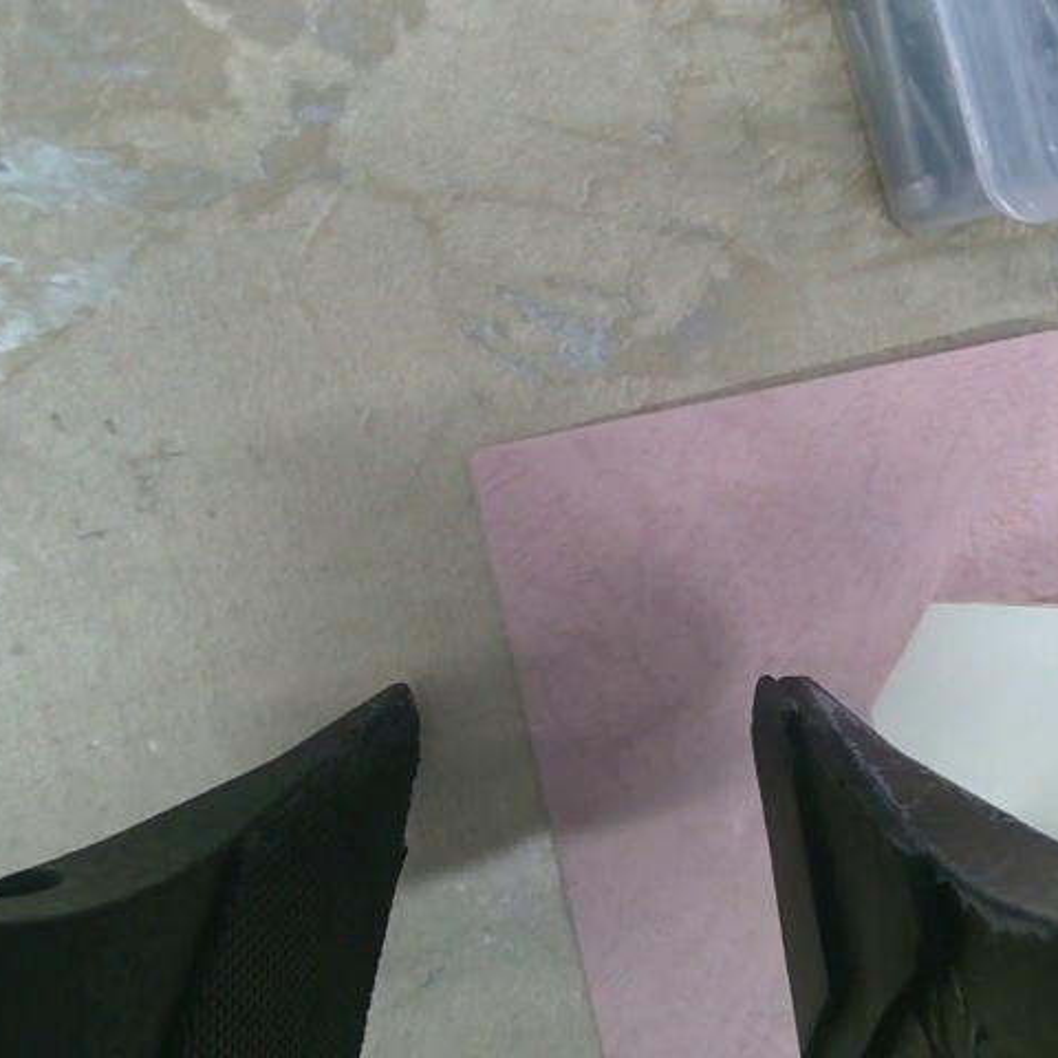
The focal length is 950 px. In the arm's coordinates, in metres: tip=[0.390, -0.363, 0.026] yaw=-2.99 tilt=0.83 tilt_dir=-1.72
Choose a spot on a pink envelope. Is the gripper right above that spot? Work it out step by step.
Pink envelope: at (730, 538)
Going straight down, the gripper lands at: (580, 676)
Gap right in the image ≈ 0.027 m
Gap up in the image ≈ 0.023 m
Image right, in the arm's axes = (cos(yaw), sin(yaw)) = (cos(-2.99), sin(-2.99)) = (-0.989, -0.151)
Image up, in the arm's axes = (-sin(yaw), cos(yaw)) = (0.151, -0.989)
Move = gap right × image right + gap up × image up = 0.027 × (-0.989, -0.151) + 0.023 × (0.151, -0.989) = (-0.023, -0.027) m
Goal = tip + move = (0.390, -0.363) + (-0.023, -0.027) = (0.367, -0.390) m
Distance to move = √((-0.023)² + (-0.027)²) = 0.035 m
Lined up (within 0.02 m)? 0.035 ≥ 0.02, so no
